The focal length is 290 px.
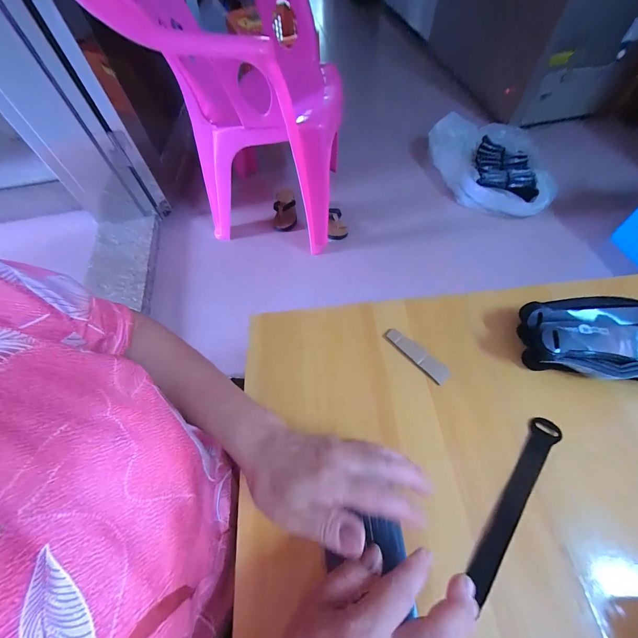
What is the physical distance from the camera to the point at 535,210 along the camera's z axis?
1107 millimetres

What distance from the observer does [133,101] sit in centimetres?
103.1

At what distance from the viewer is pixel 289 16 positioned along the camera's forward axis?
59.86 inches

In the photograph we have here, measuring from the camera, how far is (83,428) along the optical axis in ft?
0.568

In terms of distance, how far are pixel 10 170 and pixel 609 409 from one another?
1849 mm

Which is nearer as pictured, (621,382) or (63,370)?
(63,370)

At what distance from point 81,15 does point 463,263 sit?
1.474 meters

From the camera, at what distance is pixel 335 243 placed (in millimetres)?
1159

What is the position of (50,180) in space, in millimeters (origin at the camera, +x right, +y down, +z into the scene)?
(-1052, -543, 1156)

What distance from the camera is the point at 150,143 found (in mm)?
1149

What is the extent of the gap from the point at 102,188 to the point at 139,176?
0.185 meters

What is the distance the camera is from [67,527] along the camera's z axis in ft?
0.523

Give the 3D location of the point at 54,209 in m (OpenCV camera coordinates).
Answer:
(-1.078, -0.447, 1.201)

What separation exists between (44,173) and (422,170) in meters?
1.528

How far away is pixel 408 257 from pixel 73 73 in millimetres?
1209

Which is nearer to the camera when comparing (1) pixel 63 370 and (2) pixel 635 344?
(1) pixel 63 370

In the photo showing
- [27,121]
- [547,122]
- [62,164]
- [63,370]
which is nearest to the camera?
[63,370]

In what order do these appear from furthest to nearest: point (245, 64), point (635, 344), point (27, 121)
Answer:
point (27, 121) > point (245, 64) > point (635, 344)

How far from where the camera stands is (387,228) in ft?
3.866

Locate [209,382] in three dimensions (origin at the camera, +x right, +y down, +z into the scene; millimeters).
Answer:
(-108, 62, 290)

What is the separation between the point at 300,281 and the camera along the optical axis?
4.384 ft

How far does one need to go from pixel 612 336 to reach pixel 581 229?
108.5 cm

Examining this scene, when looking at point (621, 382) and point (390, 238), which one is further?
point (390, 238)
